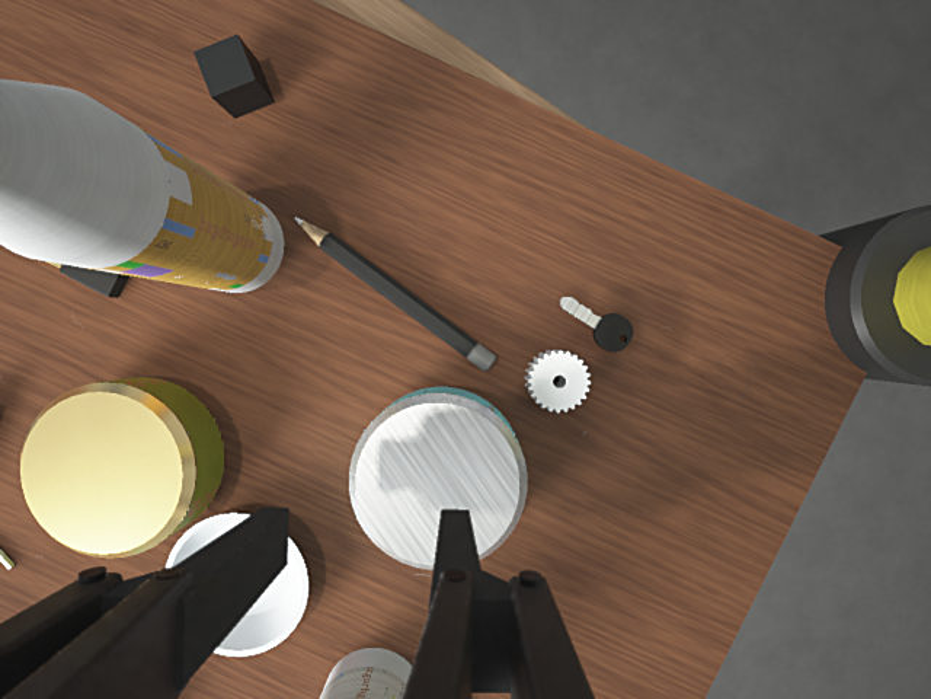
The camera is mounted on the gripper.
how far left right up down to get on the plug
Give it in cm. Answer in a sentence.
The end effector points straight at the plug after shifting 16.0 cm left and 9.6 cm up.
What left-right shift would put the TCP in line with the can @ (437, 472)? Give it in cm. Answer in a sentence.
Relative to the jaws, the side-to-side position of the can @ (437, 472) is 1.9 cm right.
sideways move needed to align with the block? Give it in cm. Answer in a sentence.
Lining my fingers up with the block takes a sideways move of 7.9 cm left.
Along the tool's pointing axis, how far past the tip is the gear? Give it in cm. Answer in a sentence.
In the pointing direction, the distance still to close between the jaws and the gear is 8.9 cm.
What is the depth gap between the gripper fingertips and the block, along the approach direction only? Give it in cm. Answer in a sentence.
Along the gripper's pointing direction, the block lies ahead of the fingertips by 7.9 cm.
How far apart are the jaw tips and the can @ (121, 465)? Give it in cm. Tell me briefly.
Straight-line range from the fingertips to the can @ (121, 465): 15.2 cm.
